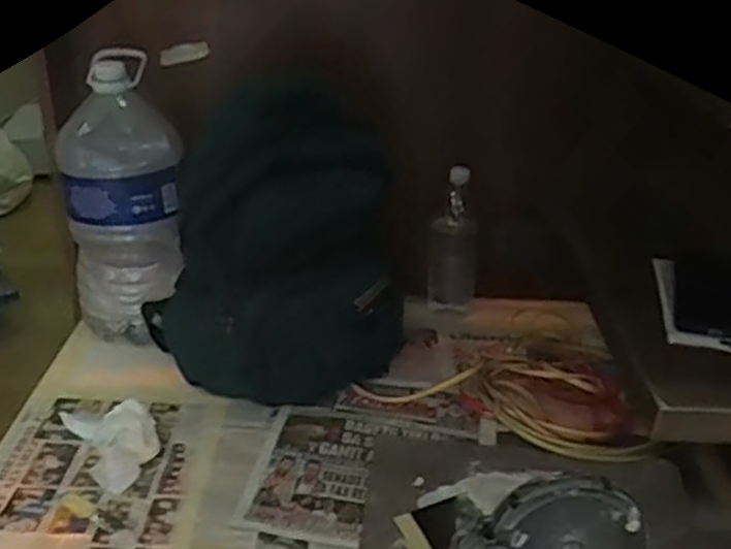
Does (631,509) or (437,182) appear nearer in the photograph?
(631,509)

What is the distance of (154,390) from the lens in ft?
3.652

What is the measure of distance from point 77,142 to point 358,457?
59.9 cm

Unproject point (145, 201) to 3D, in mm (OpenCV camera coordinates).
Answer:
(-320, -106, 1133)

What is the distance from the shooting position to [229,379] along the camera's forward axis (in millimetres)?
1084

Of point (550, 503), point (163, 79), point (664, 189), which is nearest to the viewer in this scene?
point (550, 503)

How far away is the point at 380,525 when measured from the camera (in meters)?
0.893

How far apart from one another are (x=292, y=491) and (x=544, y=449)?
330mm

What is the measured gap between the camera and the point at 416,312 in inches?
51.77

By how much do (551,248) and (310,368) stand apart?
42.1 cm

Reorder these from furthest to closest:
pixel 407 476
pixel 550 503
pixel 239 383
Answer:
pixel 239 383
pixel 407 476
pixel 550 503

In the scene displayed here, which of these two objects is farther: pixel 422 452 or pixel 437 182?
pixel 437 182

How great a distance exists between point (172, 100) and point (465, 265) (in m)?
0.564

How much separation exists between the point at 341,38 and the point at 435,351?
0.534 meters

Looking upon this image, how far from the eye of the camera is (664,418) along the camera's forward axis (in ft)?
2.388

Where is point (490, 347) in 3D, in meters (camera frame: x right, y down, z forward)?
(0.199, 0.115, 1.237)

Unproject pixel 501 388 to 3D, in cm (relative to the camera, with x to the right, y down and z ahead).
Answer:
(19.6, 16.5, 112.8)

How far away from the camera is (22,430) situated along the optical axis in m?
1.035

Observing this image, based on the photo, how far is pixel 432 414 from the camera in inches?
42.89

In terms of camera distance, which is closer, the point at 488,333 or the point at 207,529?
the point at 207,529

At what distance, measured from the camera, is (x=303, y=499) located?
928 mm

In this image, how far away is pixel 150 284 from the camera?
122.0 centimetres

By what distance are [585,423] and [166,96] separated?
832 millimetres
